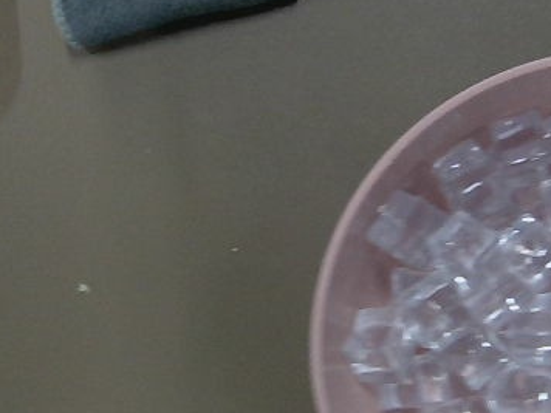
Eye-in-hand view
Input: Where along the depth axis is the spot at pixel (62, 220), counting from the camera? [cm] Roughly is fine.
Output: 39 centimetres
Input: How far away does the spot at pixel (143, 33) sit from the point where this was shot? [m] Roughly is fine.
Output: 0.38 metres
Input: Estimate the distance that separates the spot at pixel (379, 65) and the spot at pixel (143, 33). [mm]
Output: 124 millimetres
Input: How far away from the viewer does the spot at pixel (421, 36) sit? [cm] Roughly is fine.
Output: 34 centimetres
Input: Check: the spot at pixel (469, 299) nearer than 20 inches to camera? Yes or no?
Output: yes
